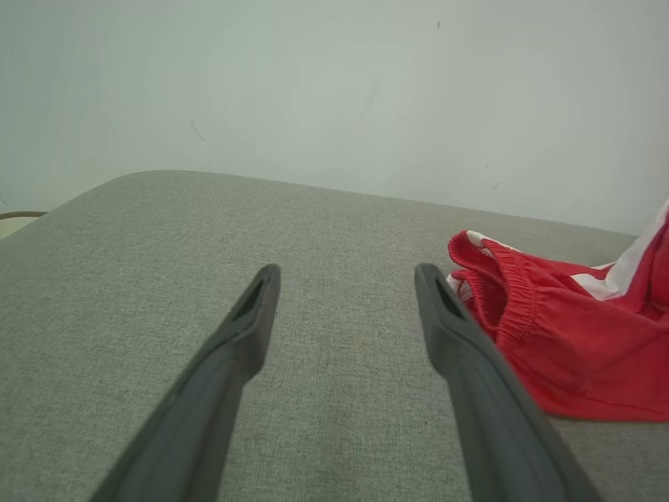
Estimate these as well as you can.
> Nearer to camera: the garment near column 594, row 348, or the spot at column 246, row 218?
the garment near column 594, row 348
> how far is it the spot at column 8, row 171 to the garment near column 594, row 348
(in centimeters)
89.7 centimeters
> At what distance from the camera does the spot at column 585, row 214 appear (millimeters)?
617 millimeters
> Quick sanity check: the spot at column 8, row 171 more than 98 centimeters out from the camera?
no
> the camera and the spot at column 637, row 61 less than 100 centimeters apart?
yes
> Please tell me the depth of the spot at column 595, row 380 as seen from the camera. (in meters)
0.182 meters
